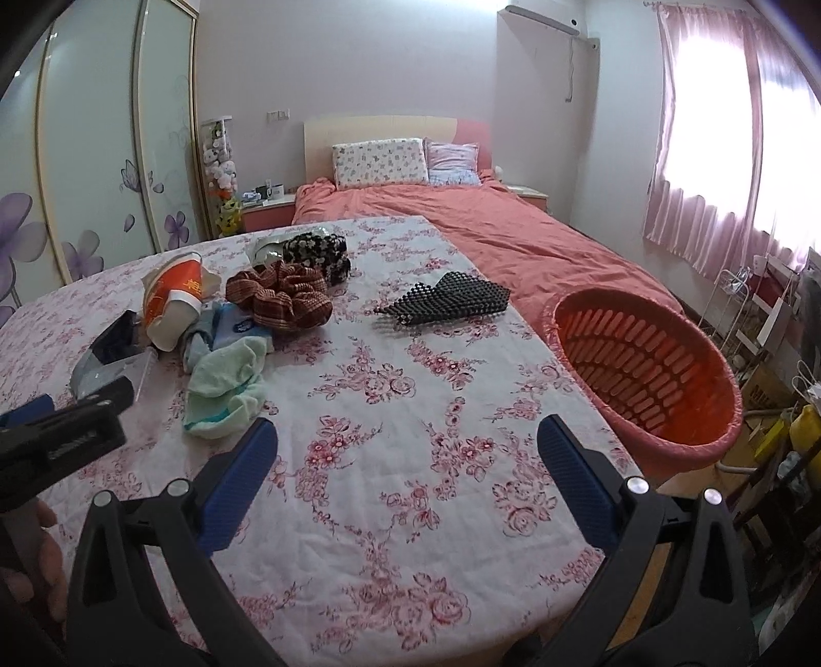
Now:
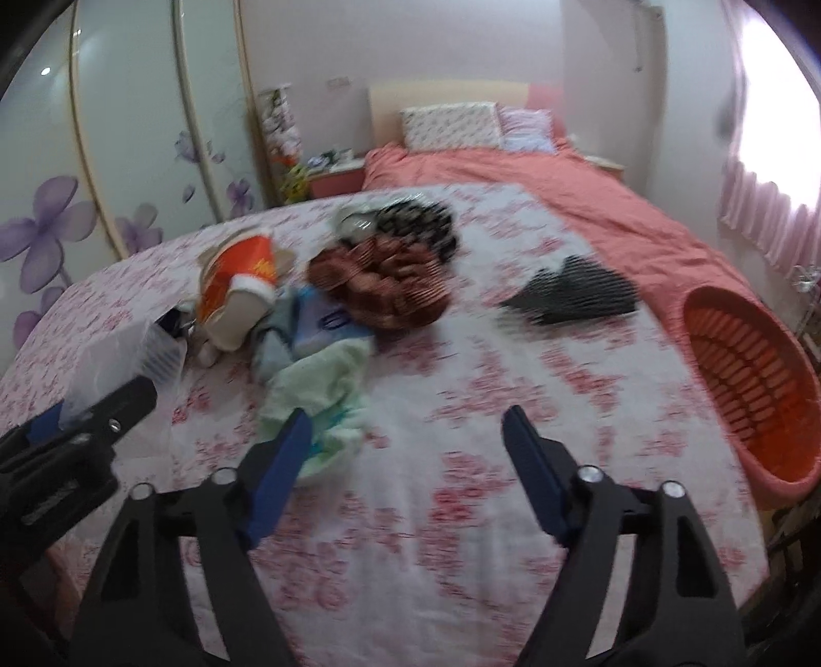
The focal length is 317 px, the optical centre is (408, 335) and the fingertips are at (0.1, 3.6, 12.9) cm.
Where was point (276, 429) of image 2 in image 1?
[197, 402]
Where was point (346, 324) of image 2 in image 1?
[252, 328]
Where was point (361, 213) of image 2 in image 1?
[274, 244]
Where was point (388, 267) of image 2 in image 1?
[286, 284]
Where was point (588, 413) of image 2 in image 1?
[443, 388]
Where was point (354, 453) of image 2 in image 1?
[251, 416]
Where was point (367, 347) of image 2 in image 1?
[265, 342]
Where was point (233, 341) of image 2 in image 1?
[169, 343]
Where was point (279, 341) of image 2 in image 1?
[203, 340]
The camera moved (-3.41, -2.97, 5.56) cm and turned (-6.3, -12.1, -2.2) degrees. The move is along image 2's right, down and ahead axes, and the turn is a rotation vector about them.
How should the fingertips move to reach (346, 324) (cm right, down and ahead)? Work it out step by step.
In image 1: (252, 328)
Lens distortion: small
With the camera's turn undone = (252, 328) rotated by (6.3, 12.1, 2.2) degrees = (328, 290)
Parallax in y = 290 - 324 = -34 px
Pixels from centre = 290 - 335 = -45 px
Depth = (focal length * move down - pixels from centre * move ahead) / parallax = (317 * (-2.97) - (-45) * 5.56) / (-34) = (-941.49 - (-250.2)) / (-34) = -691.29 / (-34) = 20.3 cm
Right of the camera = (x - centre x) * depth / focal length = (346 - 408) * 20.3 / 317 = -4.0 cm
Down from the camera = (y - centre y) * depth / focal length = (324 - 335) * 20.3 / 317 = -0.7 cm
From the fingertips = (right, down, depth) - fingertips = (-4.0, -0.7, 20.3) - (0.1, 3.6, 12.9) = (-4.1, -4.3, 7.4) cm
Is that point where the fingertips would close? no
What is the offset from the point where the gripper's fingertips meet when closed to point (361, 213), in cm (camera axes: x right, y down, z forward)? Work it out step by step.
In image 1: (274, 244)
Lens distortion: too large to triangulate
Depth: about 28.6 cm
Right of the camera: about -4.5 cm
Down from the camera: about -11.7 cm
From the fingertips = (right, down, depth) - fingertips = (-4.5, -11.7, 28.6) - (0.1, 3.6, 12.9) = (-4.6, -15.3, 15.7) cm
Is that point where the fingertips would close? no
